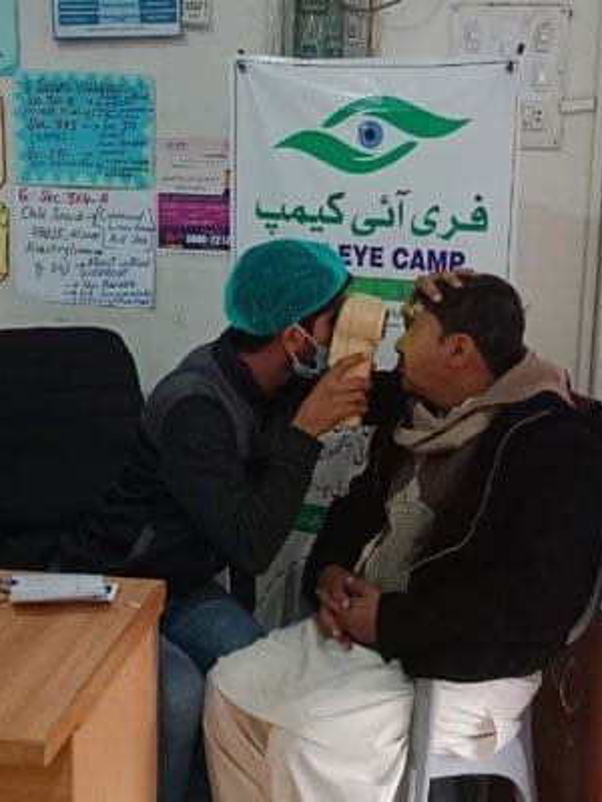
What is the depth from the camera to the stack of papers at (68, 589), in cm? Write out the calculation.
Edge pixels: (7, 589), (117, 589)
Real size parallel to the image plane ≈ 16.0 cm
Apparent size = 117 − 7 = 110 px
Focal length ≈ 1300 px
Depth = focal length × real size / apparent size = 1300 × 16.0 / 110 = 189.1 cm
